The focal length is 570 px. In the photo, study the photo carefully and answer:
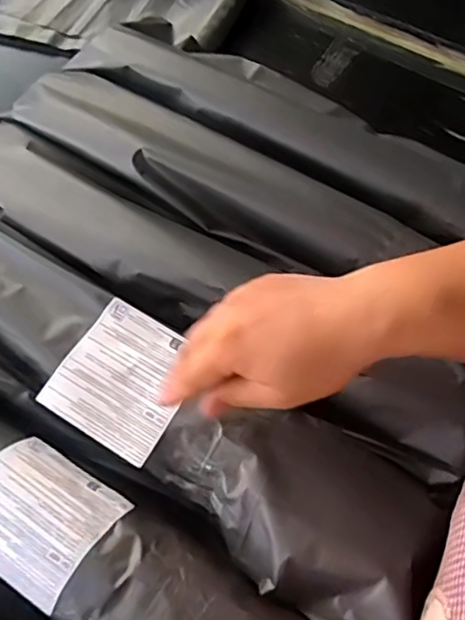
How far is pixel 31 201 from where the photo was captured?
0.551 metres

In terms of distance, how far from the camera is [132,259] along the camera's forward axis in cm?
50.7

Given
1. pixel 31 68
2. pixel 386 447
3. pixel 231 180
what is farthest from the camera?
pixel 31 68

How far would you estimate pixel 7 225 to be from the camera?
0.540 m

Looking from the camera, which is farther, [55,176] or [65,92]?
[65,92]

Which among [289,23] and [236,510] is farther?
[289,23]

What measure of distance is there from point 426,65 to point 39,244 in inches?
21.45

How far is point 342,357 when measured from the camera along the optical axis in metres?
0.333

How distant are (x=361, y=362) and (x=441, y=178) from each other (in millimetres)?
307

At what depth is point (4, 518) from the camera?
1.386 ft

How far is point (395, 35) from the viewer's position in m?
0.763

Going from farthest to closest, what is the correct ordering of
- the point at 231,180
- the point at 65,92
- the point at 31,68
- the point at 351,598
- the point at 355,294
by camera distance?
the point at 31,68
the point at 65,92
the point at 231,180
the point at 351,598
the point at 355,294

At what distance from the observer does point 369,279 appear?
1.118 ft

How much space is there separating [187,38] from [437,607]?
681 mm

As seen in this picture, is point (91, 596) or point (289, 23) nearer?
point (91, 596)

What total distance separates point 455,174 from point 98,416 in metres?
0.417

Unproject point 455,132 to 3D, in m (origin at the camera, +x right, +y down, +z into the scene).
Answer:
(0.282, -0.225, 0.674)

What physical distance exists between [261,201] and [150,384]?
193 millimetres

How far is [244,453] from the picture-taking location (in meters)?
0.428

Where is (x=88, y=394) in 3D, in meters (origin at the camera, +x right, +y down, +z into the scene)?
(-0.107, 0.063, 0.465)

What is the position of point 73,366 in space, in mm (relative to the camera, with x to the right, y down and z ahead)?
(-120, 41, 473)

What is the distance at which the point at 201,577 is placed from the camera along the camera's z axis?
0.404 metres

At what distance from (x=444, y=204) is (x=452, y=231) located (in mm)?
32
